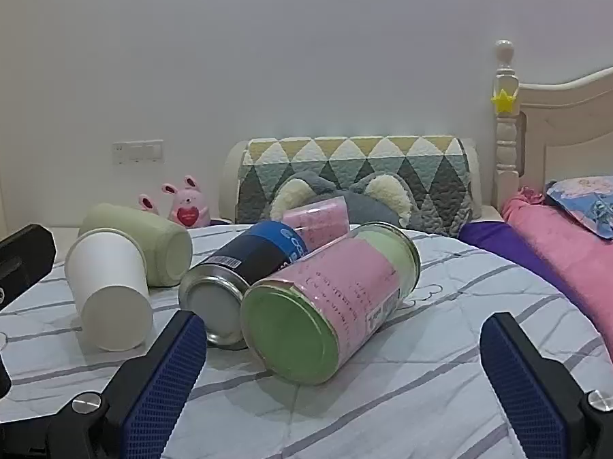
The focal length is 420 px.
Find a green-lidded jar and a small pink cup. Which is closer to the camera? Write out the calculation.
Green-lidded jar: at (316, 311), depth ≈ 21.0 cm
Small pink cup: at (320, 222), depth ≈ 41.9 cm
Compare the depths: 21.0 < 41.9
Answer: green-lidded jar
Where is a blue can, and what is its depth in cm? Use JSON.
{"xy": [214, 287], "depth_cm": 25.8}
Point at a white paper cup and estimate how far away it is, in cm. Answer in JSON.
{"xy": [104, 262], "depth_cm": 26.5}
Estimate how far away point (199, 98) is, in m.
1.355
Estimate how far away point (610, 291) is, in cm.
60.8
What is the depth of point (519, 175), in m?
1.254
